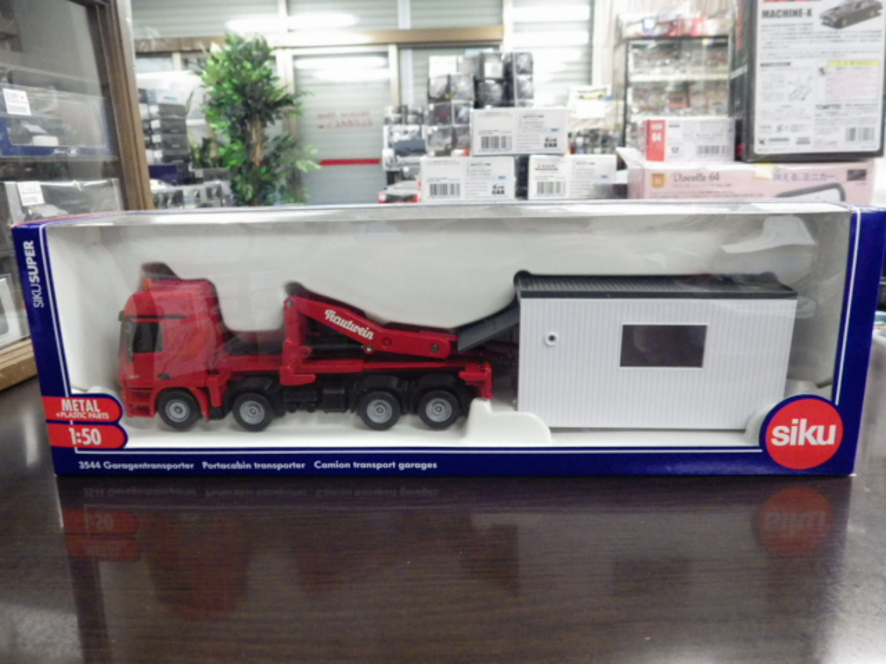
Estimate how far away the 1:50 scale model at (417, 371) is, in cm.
36.3
